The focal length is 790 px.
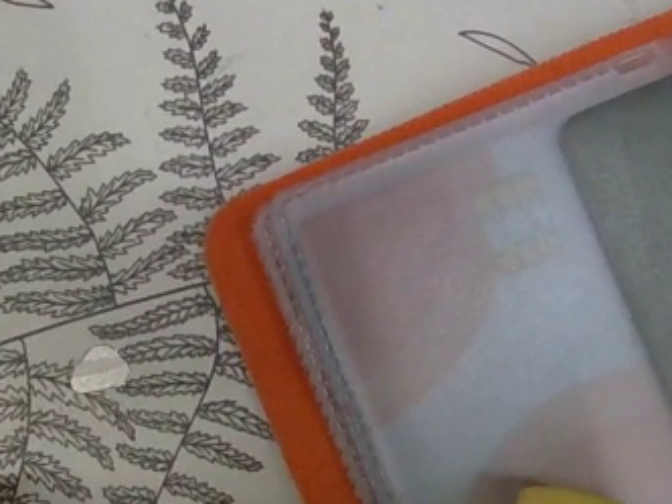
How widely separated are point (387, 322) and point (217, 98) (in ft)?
0.125

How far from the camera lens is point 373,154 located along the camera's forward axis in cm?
10.3

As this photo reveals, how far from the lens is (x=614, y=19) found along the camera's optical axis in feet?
0.376

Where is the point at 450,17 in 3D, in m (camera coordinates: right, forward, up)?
(0.016, 0.112, 0.033)

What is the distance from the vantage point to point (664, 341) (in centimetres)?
10.2

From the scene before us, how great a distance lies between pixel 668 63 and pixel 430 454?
58 millimetres

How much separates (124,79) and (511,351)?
0.204 feet

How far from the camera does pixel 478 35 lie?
4.41 inches

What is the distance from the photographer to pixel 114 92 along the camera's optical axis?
0.105m

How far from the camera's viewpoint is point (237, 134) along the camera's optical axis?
10.7 centimetres

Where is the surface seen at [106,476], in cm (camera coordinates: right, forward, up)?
(-3.0, 9.9, -2.9)

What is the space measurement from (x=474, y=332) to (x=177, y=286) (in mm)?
39

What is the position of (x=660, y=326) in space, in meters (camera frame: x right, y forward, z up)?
(0.040, 0.102, -0.009)

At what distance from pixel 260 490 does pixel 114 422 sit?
2.1cm

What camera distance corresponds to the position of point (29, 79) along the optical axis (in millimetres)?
104

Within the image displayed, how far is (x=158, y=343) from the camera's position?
102mm

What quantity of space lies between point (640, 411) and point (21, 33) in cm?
9.5

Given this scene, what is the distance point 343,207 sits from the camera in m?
0.102
